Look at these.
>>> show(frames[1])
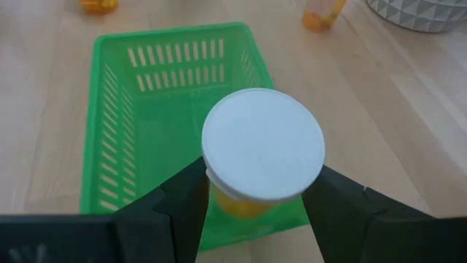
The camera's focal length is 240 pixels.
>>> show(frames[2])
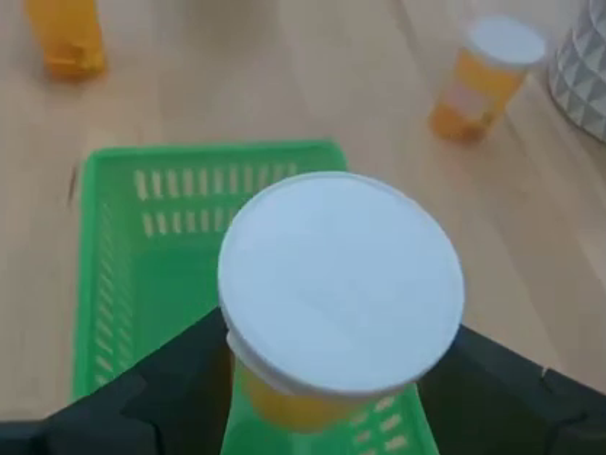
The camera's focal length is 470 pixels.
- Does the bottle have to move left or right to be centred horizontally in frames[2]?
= left
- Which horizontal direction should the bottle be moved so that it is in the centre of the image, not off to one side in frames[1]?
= left
